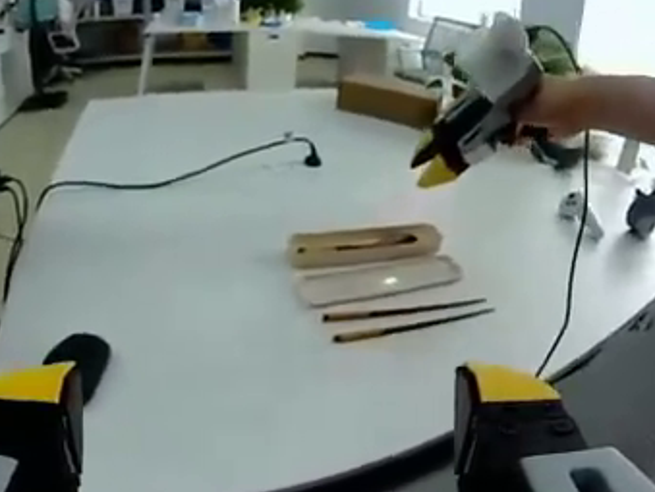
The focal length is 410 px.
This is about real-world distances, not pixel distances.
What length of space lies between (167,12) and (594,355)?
165.57 inches

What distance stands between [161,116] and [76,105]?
331.8cm

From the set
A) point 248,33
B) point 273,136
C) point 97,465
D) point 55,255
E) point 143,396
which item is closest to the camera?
point 97,465

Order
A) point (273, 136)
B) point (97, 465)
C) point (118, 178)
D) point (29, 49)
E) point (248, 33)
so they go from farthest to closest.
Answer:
point (29, 49)
point (248, 33)
point (273, 136)
point (118, 178)
point (97, 465)

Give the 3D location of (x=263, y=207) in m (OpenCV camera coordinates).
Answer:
(-0.108, -0.065, 0.688)

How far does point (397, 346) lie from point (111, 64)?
5809 mm

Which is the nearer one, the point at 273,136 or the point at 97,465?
the point at 97,465

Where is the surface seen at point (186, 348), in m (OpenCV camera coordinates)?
(-0.154, 0.118, 0.429)

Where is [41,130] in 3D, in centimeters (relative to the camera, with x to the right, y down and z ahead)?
(-248.7, -93.3, 282.4)

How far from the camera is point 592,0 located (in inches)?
76.65

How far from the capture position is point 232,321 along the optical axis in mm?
472

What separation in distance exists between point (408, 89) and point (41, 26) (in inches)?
160.11

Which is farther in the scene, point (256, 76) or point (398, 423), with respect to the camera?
point (256, 76)

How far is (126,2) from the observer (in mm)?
4307

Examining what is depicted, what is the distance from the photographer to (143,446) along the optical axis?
1.056 feet

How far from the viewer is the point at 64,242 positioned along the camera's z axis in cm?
53.3

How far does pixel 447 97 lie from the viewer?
106.4cm

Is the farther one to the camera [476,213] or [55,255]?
[476,213]

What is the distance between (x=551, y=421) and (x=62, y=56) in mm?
5379

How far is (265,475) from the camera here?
32.4cm

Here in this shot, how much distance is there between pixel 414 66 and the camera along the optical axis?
2.907 m

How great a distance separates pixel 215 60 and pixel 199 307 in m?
5.053

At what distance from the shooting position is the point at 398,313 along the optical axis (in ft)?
1.690
